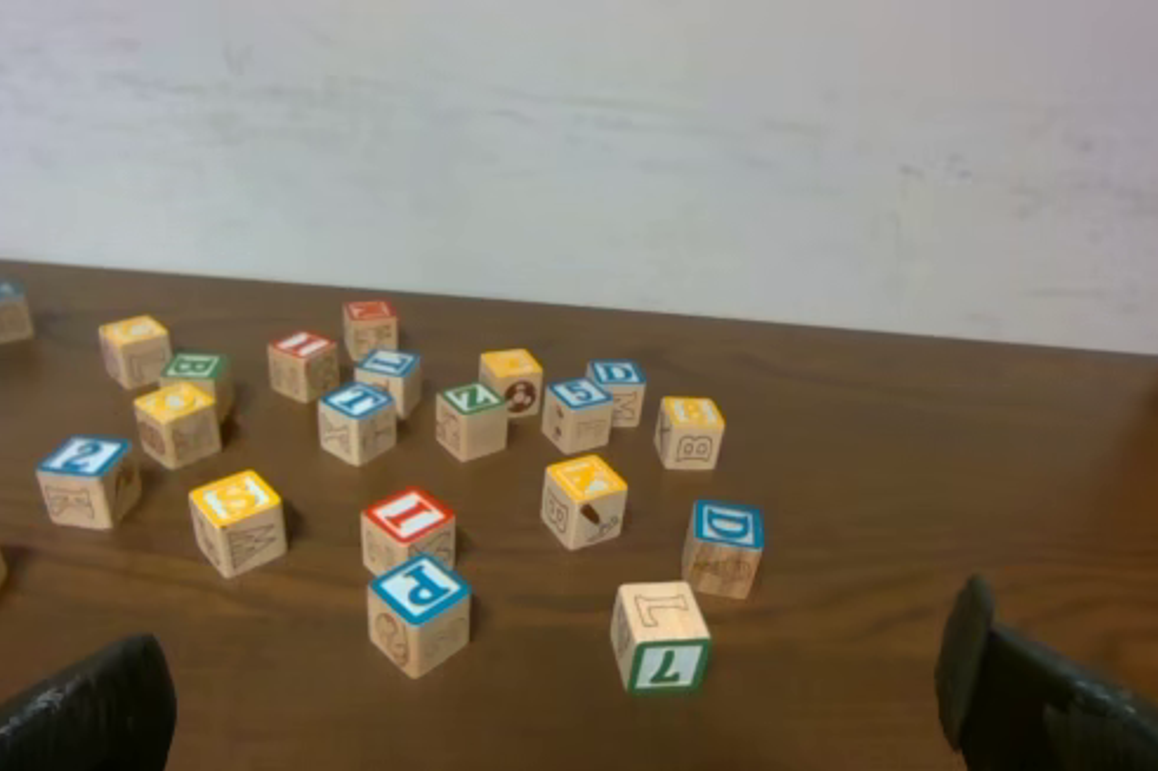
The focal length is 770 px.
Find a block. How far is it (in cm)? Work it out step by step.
Position in the image: (418, 592)
Edge pixels: (378, 645), (462, 579)
Size in the image = √((462 - 378)² + (645 - 579)²) = 107 px
Physical size ≈ 4.2 cm
Distance from the camera = focal length × physical size / size in the image = 770 × 4.2 / 107 = 30.2 cm
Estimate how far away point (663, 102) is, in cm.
55.1
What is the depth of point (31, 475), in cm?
37.8
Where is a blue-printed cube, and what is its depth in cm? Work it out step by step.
Position in the image: (727, 529)
Edge pixels: (715, 592), (731, 506)
Size in the image = √((731 - 715)² + (592 - 506)²) = 87 px
Physical size ≈ 4.0 cm
Distance from the camera = focal length × physical size / size in the image = 770 × 4.0 / 87 = 35.4 cm
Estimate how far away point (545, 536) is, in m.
0.378
